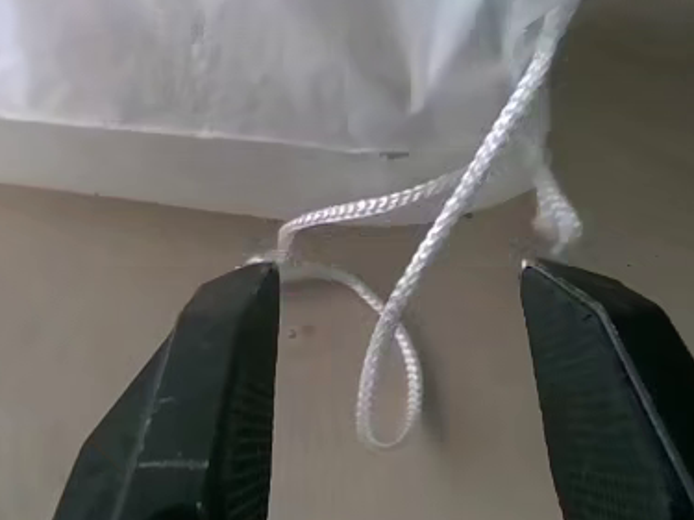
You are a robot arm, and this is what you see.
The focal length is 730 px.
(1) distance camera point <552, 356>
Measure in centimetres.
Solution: About 9.1cm.
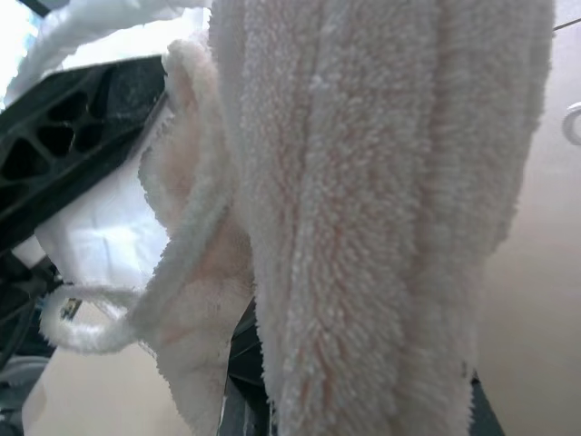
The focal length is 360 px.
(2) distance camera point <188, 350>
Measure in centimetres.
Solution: About 9.7cm.
